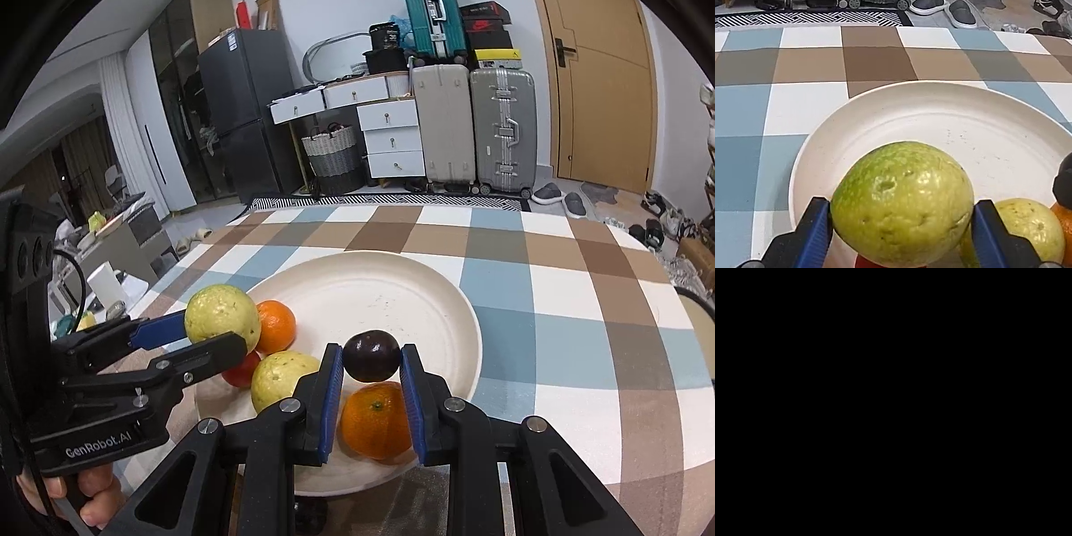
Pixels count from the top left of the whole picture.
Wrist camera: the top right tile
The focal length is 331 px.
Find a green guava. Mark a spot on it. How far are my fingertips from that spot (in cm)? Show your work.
Where the fingertips would meet: at (901, 207), depth ≈ 13.1 cm
Green guava: at (903, 202), depth ≈ 10.0 cm
Ahead = object depth - fingertip depth = 10.0 - 13.1 = -3.1 cm
Right of the fingertips ≈ 0.1 cm
Down from the fingertips ≈ -0.9 cm
Total distance = √(ahead² + right² + down²) = √((-3.1)² + 0.1² + (-0.9)²) = 3.2 cm
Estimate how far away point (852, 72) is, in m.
0.299
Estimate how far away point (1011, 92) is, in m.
0.312
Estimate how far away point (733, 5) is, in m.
1.596
